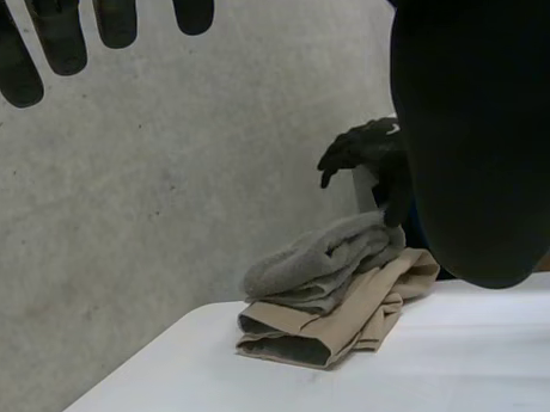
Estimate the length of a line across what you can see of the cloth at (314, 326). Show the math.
Real size: about 27.5 cm
Edge pixels: (239, 353), (431, 285)
Size in pixels = sqrt((431 - 239)^2 + (353 - 285)^2) = 204 px
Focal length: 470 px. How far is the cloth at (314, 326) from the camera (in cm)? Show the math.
Depth = focal length * real size / size in pixels = 470 * 27.5 / 204 = 63.4 cm
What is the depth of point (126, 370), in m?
0.779
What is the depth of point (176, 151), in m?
1.022
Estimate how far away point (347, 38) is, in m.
1.894
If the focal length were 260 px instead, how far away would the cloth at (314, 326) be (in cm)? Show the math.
Depth = focal length * real size / size in pixels = 260 * 27.5 / 204 = 35.0 cm
